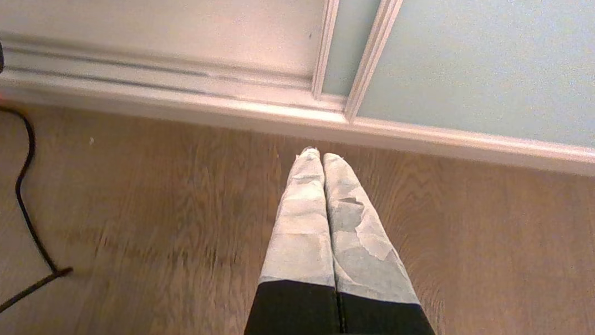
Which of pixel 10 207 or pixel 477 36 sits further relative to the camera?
pixel 10 207

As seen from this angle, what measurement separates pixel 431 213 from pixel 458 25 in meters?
0.413

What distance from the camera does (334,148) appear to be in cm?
78.0

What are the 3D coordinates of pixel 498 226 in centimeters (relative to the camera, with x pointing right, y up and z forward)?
(42.9, -12.6, 76.4)

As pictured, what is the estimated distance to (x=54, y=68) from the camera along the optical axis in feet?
2.370

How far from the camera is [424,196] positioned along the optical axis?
2.527 ft

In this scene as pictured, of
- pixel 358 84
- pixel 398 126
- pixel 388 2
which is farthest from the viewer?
pixel 398 126

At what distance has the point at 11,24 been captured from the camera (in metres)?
0.743

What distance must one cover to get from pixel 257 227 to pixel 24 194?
0.478m

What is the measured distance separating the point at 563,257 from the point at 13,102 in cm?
123.5

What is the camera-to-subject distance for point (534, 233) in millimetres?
767

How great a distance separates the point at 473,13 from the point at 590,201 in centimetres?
62.8

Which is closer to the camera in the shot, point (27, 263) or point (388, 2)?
point (388, 2)

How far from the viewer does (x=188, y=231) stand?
0.703 meters

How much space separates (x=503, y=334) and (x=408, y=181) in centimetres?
35.3

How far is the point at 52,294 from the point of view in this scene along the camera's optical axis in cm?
64.2

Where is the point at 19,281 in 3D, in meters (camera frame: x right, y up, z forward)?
(-0.527, -0.216, 0.642)

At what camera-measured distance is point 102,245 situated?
678mm

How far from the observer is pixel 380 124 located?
0.717m

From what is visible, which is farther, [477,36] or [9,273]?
[9,273]

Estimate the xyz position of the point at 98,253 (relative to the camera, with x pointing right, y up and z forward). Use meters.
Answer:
(-0.388, -0.169, 0.673)

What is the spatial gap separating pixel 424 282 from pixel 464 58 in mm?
432

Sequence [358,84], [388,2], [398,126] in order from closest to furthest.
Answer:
[388,2], [358,84], [398,126]
